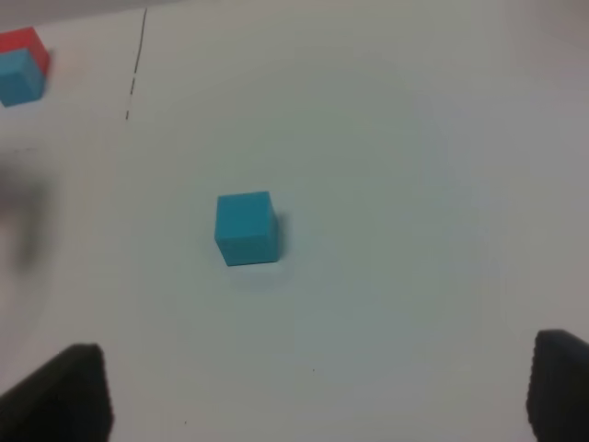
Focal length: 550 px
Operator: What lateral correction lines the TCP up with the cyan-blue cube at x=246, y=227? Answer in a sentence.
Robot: Relative to the jaws, the side-to-side position of the cyan-blue cube at x=246, y=227 is 0.038 meters to the left.
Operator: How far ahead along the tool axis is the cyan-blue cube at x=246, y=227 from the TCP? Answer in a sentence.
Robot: To be level with the cyan-blue cube at x=246, y=227, the gripper must still advance 0.274 meters.
